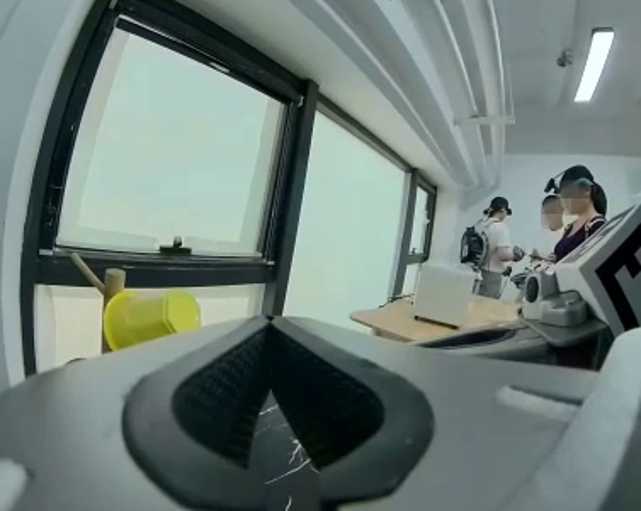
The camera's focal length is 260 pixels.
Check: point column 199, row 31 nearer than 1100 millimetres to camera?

yes

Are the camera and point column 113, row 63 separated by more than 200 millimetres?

yes

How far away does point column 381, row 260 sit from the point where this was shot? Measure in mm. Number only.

2268

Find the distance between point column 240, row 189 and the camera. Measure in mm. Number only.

988

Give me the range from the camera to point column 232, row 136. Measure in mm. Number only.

881

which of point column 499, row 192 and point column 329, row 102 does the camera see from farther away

point column 499, row 192

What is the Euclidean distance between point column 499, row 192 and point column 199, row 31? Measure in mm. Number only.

4309

